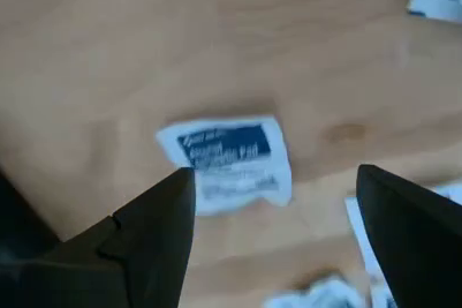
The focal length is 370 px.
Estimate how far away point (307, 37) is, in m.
0.134
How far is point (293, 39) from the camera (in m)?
0.135
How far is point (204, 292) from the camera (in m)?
0.213
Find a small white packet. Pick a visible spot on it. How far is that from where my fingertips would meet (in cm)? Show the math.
Where the fingertips would meet: at (273, 178), depth ~ 11.0 cm
Small white packet: at (332, 299), depth ~ 20.2 cm
Forward = object depth - fingertip depth = 20.2 - 11.0 = 9.2 cm
Right of the fingertips ~ 4.1 cm
Down from the fingertips ~ 8.2 cm
Distance = sqrt(forward**2 + right**2 + down**2) = sqrt(9.2**2 + 4.1**2 + 8.2**2) = 13.0 cm
